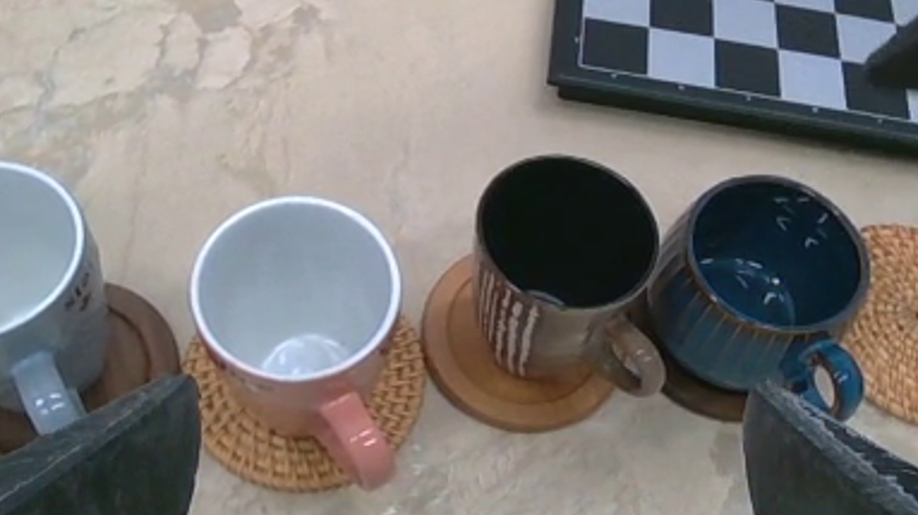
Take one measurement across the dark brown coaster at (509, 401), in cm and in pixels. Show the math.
Real size ≈ 8.1 cm
Opposite edges: (427, 300), (566, 425)
Size in the image = √((566 - 427)² + (425 - 300)²) = 187 px
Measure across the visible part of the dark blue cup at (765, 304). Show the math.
Real size ≈ 8.9 cm
Opposite edges: (744, 389), (795, 185)
Size in the image = √((795 - 744)² + (389 - 185)²) = 210 px
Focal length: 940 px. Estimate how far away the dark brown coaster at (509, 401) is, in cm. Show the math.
Distance from the camera = focal length · real size / size in the image = 940 · 8.1 / 187 = 40.7 cm
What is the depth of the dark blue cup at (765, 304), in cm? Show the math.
Distance from the camera = focal length · real size / size in the image = 940 · 8.9 / 210 = 39.8 cm
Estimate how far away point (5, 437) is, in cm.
35.6
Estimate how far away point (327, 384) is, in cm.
29.6
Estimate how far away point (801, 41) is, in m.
0.508
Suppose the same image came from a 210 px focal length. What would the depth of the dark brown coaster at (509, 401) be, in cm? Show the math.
Distance from the camera = focal length · real size / size in the image = 210 · 8.1 / 187 = 9.1 cm
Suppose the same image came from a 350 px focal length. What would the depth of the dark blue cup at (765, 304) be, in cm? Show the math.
Distance from the camera = focal length · real size / size in the image = 350 · 8.9 / 210 = 14.8 cm
